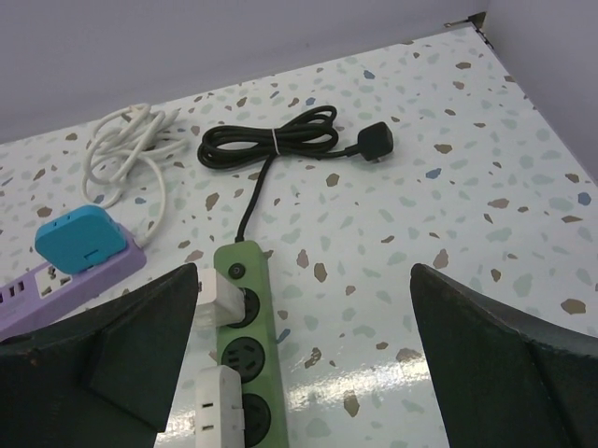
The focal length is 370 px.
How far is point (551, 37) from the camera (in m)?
0.428
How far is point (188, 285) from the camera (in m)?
0.138
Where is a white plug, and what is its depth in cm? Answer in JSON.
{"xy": [219, 401], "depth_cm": 22.9}
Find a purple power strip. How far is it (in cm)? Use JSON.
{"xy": [34, 301], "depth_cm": 35.4}
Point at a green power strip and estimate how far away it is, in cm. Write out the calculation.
Location: (241, 261)
Edges: (217, 350), (275, 343)
Apparent span = sqrt((275 - 217)**2 + (350 - 343)**2) = 58 px
True span ~ 4.9 cm
Depth = focal length * true span / apparent span = 370 * 4.9 / 58 = 31.3 cm
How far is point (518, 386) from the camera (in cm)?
7.4
